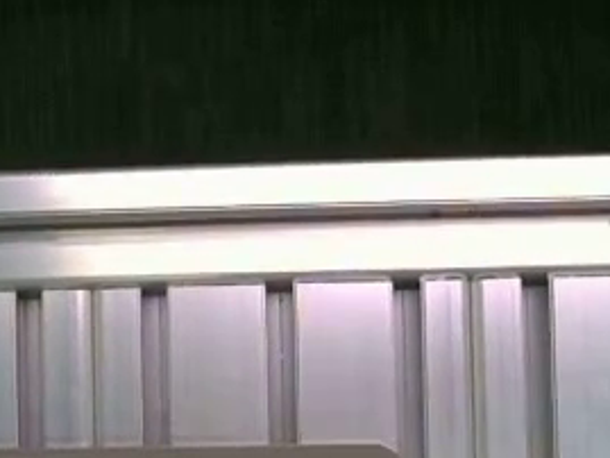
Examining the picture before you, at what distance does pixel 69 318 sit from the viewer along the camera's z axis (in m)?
0.278

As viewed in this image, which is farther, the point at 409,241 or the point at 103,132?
the point at 103,132

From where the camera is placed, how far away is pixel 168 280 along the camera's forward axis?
0.280 meters

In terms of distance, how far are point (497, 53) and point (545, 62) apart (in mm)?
59

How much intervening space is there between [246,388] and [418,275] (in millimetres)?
64

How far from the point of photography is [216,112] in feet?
3.702

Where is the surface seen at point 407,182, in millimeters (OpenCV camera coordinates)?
(32, -14, 285)

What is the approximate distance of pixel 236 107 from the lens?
112.9 centimetres

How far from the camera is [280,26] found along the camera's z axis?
114.3cm

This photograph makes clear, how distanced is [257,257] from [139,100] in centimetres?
88.6

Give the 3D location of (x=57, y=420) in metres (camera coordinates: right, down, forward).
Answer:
(-0.077, 0.060, 0.274)

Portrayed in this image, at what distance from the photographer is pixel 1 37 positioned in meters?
1.142

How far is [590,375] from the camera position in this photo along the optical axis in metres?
0.278

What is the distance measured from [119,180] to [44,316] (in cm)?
4.9

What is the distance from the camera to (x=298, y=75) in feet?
3.723

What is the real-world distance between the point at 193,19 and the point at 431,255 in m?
0.918

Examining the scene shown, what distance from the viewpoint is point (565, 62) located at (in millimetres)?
1140

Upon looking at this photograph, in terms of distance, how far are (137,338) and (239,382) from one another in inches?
1.36

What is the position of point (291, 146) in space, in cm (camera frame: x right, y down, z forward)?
(-1.8, -9.9, 112.4)

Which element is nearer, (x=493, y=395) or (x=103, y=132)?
(x=493, y=395)
